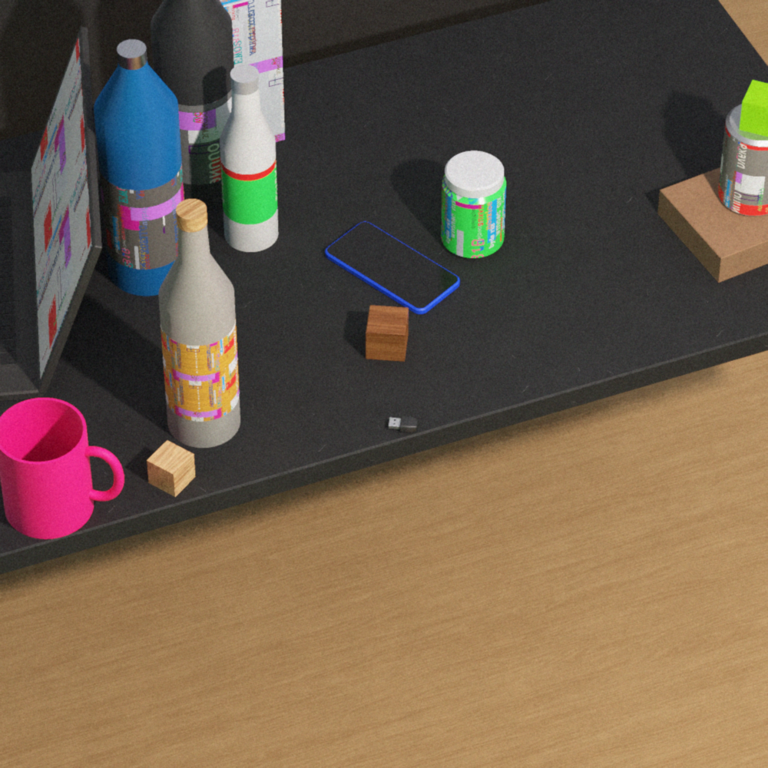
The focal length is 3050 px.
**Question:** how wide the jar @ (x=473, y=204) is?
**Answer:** ~0.2ft

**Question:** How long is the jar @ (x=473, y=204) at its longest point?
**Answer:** ~0.4ft

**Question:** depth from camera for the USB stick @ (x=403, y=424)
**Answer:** ~10.4ft

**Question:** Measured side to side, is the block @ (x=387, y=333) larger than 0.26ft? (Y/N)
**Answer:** N

